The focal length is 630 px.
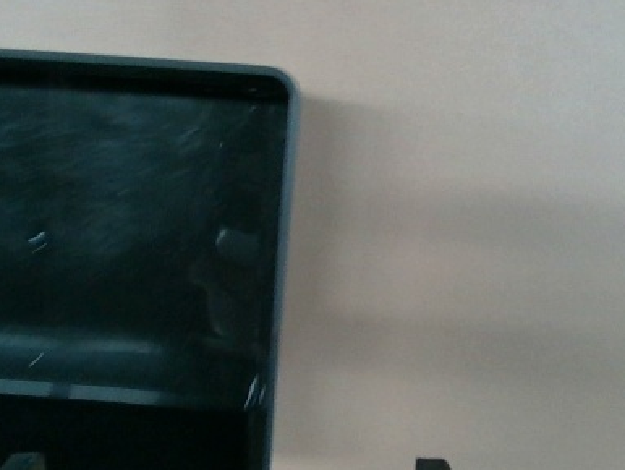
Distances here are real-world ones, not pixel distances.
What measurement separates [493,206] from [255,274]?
0.158m

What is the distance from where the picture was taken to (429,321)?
422 mm

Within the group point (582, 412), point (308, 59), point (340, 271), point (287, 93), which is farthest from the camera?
point (582, 412)

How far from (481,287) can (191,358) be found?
19.9 centimetres

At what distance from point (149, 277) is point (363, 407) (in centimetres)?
17.2

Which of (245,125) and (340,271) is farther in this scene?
(340,271)

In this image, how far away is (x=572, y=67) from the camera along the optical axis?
1.263 ft

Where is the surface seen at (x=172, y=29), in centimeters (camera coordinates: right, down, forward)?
(-8.4, -12.2, 37.0)

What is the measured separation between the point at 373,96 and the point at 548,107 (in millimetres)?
107

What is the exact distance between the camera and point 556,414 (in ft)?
1.452

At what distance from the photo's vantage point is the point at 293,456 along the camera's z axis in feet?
1.455

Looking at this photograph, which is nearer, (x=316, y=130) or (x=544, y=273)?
(x=316, y=130)

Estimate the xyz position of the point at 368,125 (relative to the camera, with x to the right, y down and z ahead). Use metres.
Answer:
(0.034, -0.067, 0.389)

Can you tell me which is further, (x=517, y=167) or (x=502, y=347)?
(x=502, y=347)

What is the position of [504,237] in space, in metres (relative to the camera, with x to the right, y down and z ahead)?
(0.123, 0.002, 0.410)

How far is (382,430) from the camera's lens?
441mm

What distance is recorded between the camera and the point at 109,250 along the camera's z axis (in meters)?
0.400

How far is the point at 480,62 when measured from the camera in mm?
382

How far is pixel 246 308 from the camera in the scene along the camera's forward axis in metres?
0.413

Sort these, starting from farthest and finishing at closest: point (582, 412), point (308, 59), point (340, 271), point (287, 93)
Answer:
point (582, 412), point (340, 271), point (308, 59), point (287, 93)

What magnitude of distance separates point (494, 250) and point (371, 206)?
85mm

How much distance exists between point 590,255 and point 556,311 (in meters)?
0.043

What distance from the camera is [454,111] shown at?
0.389 metres
